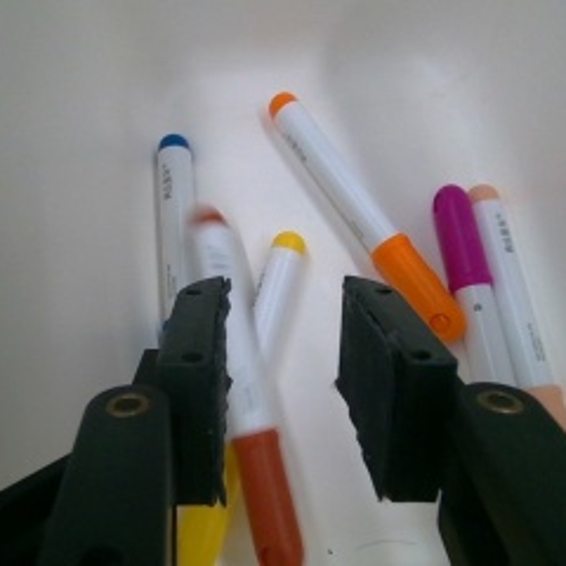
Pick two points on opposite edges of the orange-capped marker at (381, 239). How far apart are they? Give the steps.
Actual span ≈ 13.3 cm
Edges: (274, 100), (457, 337)
Span in the image = √((457 - 274)² + (337 - 100)²) = 299 px
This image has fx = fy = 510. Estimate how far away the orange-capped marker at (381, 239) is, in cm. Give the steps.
Distance = focal length × actual span / span in the image = 510 × 13.3 / 299 = 22.7 cm
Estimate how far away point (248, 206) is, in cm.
23.3
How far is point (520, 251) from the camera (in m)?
0.215
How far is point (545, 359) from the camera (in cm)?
19.6
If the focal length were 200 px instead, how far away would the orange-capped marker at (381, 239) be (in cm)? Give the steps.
Distance = focal length × actual span / span in the image = 200 × 13.3 / 299 = 8.9 cm
